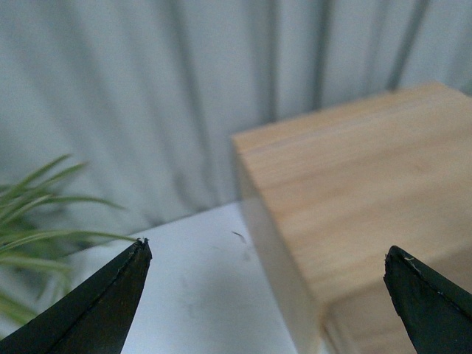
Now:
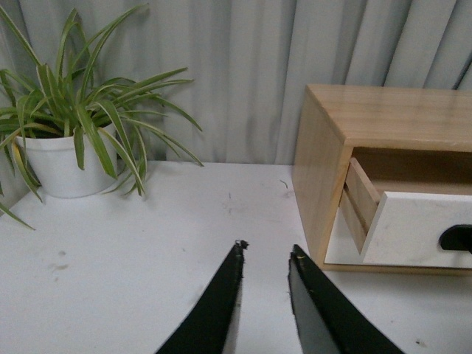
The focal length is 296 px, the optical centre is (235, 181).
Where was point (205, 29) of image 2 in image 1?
[71, 100]
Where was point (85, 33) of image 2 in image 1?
out of view
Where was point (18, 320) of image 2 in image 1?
out of view
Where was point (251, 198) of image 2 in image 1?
[208, 276]
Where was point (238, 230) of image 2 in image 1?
[208, 340]
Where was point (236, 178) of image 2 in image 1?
[183, 247]
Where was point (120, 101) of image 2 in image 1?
out of view
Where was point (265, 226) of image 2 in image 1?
[236, 321]
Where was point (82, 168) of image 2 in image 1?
out of view
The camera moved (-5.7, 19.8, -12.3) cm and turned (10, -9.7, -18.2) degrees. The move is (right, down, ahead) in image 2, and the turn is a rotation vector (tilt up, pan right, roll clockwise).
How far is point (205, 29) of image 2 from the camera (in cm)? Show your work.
Match in image 1: (71, 100)
Lens distortion: small
Without the rotation = (71, 100) rotated by (-10, 9.7, 18.2) degrees = (157, 122)
Disparity in y = 122 - 29 = 93 px
Pixels from centre = 122 - 181 = -59 px
Depth = (focal length · move down - pixels from centre · move ahead) / disparity = (296 · 19.8 - (-59) · (-12.3)) / 93 = (5860.8 - 725.7) / 93 = 5135.1 / 93 = 55.2 cm
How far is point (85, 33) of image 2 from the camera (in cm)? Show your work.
Match in image 1: out of view, so can't triangulate
Estimated depth ≈ 55.2 cm
